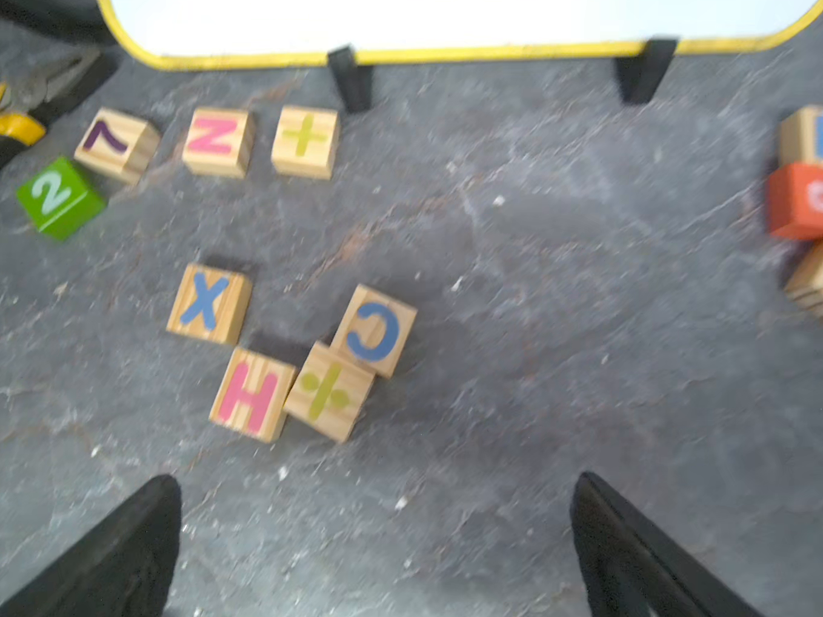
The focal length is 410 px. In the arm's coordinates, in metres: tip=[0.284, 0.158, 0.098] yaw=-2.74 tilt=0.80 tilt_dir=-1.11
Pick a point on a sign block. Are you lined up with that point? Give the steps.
Sign block: pixel (329, 393)
Where the gripper would land if it went straight down: (392, 469)
Offset right in the image ≈ -0.026 m
Offset up in the image ≈ 0.030 m
Image right, in the arm's axes = (cos(yaw), sin(yaw)) = (cos(-2.74), sin(-2.74)) = (-0.920, -0.391)
Image up, in the arm's axes = (-sin(yaw), cos(yaw)) = (0.391, -0.920)
Move = offset right * image right + offset up * image up = -0.026 * (-0.920, -0.391) + 0.030 * (0.391, -0.920) = (0.036, -0.017) m
Target = tip + move = (0.284, 0.158) + (0.036, -0.017) = (0.320, 0.141) m
Distance to move = sqrt(0.036^2 + (-0.017)^2) = 0.040 m
Lined up (within 0.02 m)? 0.040 >= 0.02, so no
